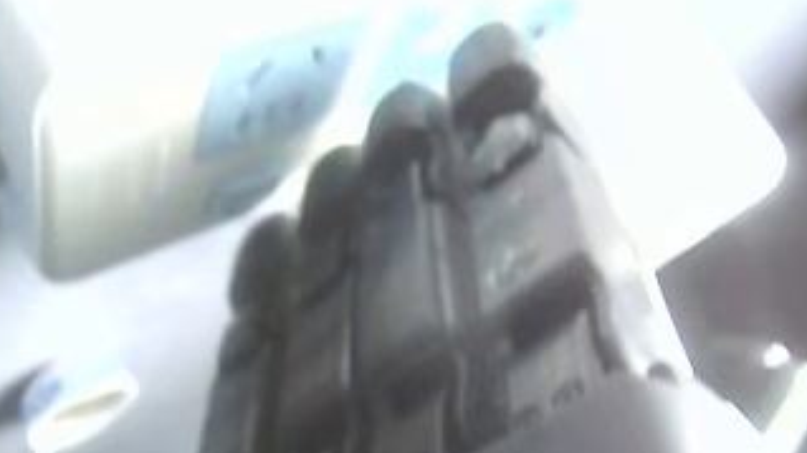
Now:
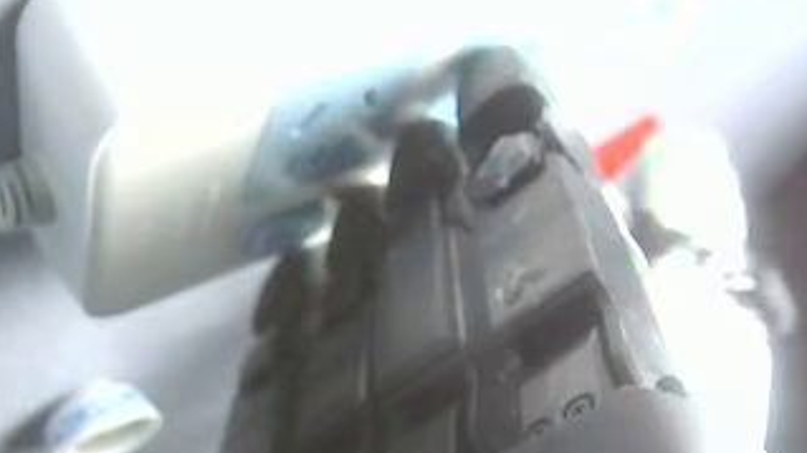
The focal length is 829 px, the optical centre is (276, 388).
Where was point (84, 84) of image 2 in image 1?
[23, 40]
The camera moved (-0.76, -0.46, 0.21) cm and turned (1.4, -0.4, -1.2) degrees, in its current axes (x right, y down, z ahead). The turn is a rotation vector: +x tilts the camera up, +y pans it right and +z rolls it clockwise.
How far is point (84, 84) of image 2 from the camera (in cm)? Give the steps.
In image 1: (23, 40)
Lens distortion: small
Without the rotation = (23, 40) rotated by (-1.4, 0.4, 1.2) degrees = (39, 59)
Shift in x = 39 − 84 = -45 px
Pixels from centre = 39 − 276 = -237 px
Depth = (focal length × move right − pixels from centre × move ahead) / shift = (829 × (-0.76) − (-237) × 0.21) / (-45) = (-630.04 − (-49.77)) / (-45) = -580.27 / (-45) = 12.9 cm
